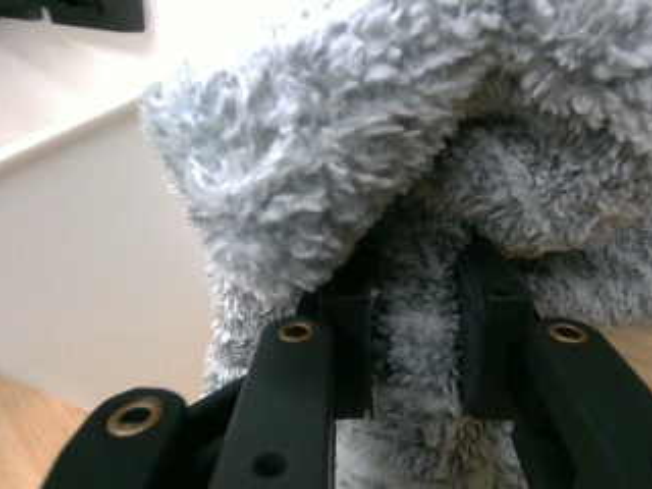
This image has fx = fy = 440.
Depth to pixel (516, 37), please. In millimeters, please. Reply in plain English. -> The depth of pixel (516, 37) is 65 millimeters.
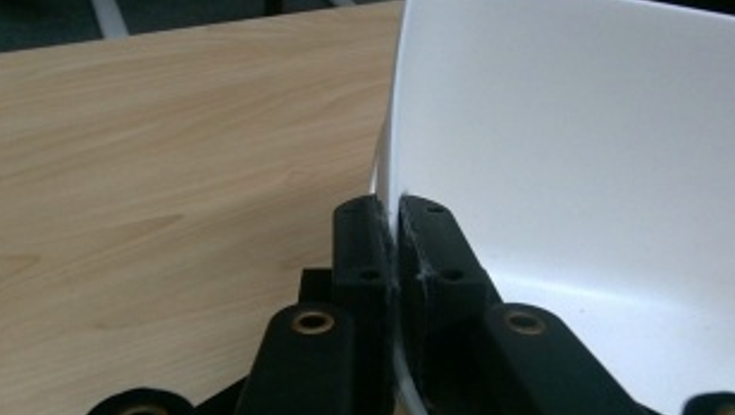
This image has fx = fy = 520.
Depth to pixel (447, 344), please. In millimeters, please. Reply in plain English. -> The depth of pixel (447, 344) is 77 millimeters.
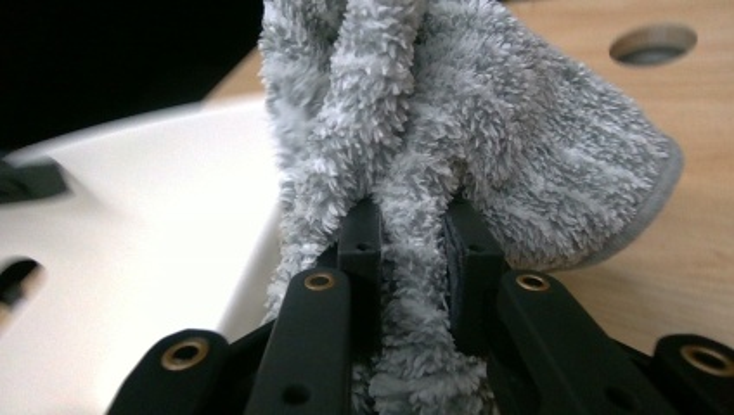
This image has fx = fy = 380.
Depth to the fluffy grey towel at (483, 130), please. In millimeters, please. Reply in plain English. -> The depth of the fluffy grey towel at (483, 130) is 99 millimeters.
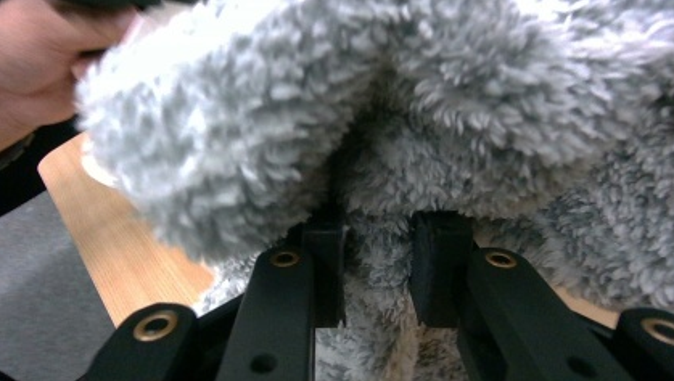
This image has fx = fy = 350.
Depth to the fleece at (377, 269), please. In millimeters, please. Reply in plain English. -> The depth of the fleece at (377, 269) is 91 millimeters.
